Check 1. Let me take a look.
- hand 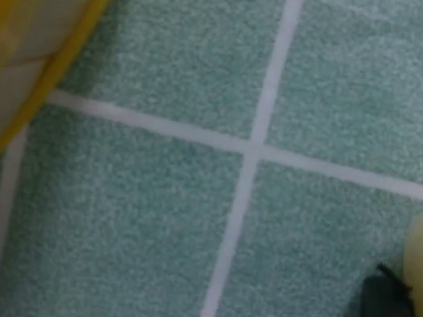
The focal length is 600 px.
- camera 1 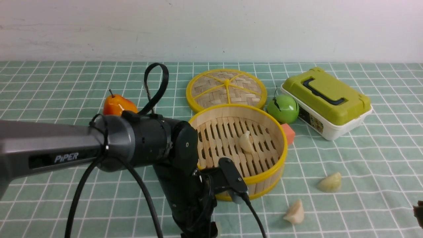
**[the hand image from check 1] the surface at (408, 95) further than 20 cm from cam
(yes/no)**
No

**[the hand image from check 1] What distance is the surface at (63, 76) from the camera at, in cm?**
That's 10.4 cm.

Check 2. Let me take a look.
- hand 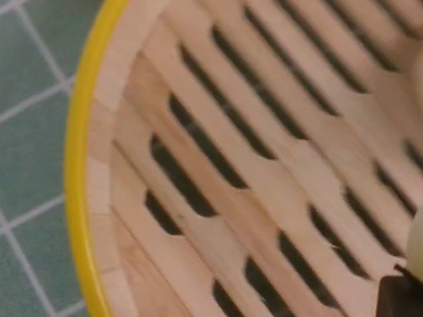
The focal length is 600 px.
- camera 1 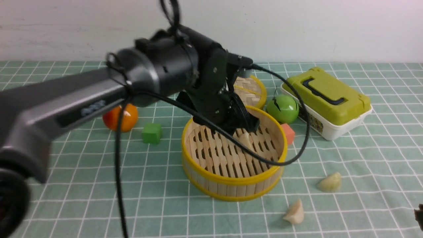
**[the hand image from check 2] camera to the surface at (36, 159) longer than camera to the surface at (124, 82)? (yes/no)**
Yes

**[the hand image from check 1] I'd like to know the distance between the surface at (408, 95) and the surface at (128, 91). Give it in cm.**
I'd say 5.1 cm.

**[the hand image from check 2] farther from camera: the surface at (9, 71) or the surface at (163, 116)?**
The surface at (9, 71) is the more distant one.

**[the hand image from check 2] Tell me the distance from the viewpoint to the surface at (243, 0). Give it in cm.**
Roughly 22.2 cm from the viewpoint.

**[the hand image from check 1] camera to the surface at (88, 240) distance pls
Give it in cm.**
11.0 cm or so.

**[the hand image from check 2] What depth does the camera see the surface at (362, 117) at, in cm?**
I'd estimate 21.0 cm.

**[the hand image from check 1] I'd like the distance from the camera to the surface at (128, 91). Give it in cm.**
10.5 cm from the camera.

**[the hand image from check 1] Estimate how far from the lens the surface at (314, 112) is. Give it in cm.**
10.8 cm, roughly.

